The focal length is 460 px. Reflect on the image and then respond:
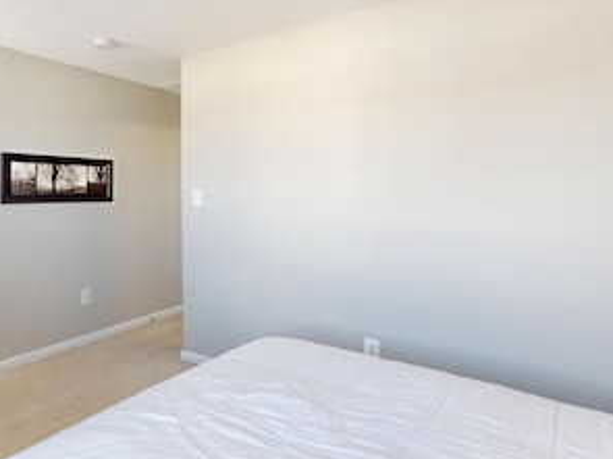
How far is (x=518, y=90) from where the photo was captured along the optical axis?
7.67 ft

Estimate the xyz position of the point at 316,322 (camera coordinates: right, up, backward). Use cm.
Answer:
(2, -56, -297)

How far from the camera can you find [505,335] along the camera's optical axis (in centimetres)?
246

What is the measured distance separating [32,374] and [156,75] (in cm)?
259

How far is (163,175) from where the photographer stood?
4.45 meters

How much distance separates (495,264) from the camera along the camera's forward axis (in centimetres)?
246

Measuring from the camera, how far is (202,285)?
3.43 meters

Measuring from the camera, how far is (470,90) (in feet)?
8.00

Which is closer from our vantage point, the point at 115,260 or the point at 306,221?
the point at 306,221

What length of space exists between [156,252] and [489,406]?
3.52 metres

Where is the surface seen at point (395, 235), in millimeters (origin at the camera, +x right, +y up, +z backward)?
(456, -17, -2689)

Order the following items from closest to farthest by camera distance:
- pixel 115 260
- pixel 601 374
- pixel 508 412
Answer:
1. pixel 508 412
2. pixel 601 374
3. pixel 115 260

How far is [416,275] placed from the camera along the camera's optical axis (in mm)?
2654

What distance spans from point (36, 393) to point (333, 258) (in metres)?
2.08

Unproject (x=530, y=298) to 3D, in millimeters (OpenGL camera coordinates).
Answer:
(1002, -299, -2402)

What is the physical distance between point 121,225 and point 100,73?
4.50ft

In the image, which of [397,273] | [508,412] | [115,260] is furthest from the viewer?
[115,260]

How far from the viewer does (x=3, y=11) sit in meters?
2.31

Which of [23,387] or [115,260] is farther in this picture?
[115,260]

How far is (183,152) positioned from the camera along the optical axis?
3.39 m

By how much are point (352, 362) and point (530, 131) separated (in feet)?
4.46

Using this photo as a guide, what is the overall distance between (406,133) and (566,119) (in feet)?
2.33

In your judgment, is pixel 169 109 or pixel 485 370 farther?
pixel 169 109
